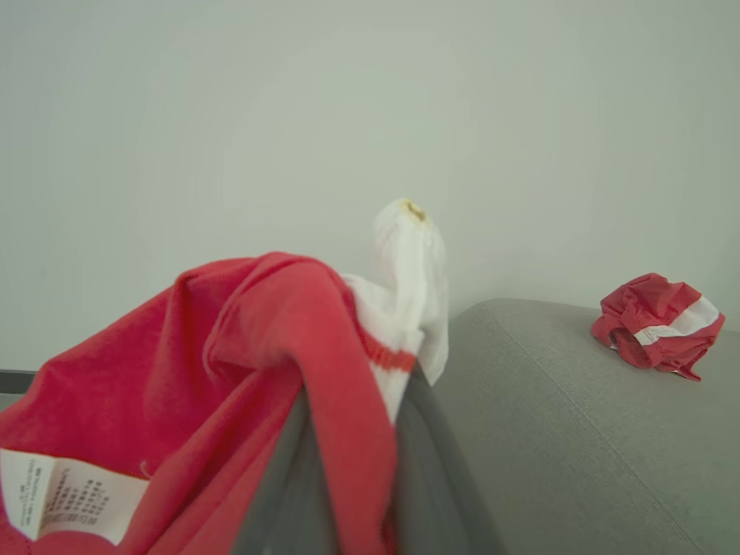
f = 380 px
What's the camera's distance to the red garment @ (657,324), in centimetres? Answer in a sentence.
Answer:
The red garment @ (657,324) lies at roughly 50.7 centimetres from the camera.
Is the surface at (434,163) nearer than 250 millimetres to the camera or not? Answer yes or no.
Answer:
no
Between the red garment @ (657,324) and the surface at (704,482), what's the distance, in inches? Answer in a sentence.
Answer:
The distance from the red garment @ (657,324) to the surface at (704,482) is 7.9 inches.
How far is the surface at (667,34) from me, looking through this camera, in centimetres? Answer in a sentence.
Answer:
Along the camera's viewing axis, the surface at (667,34) is 52.9 centimetres out.
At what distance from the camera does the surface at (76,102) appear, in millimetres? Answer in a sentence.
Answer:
The distance between the lens and the surface at (76,102) is 415 millimetres.
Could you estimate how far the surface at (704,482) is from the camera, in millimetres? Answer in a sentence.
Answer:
Measured from the camera, the surface at (704,482) is 381 millimetres away.
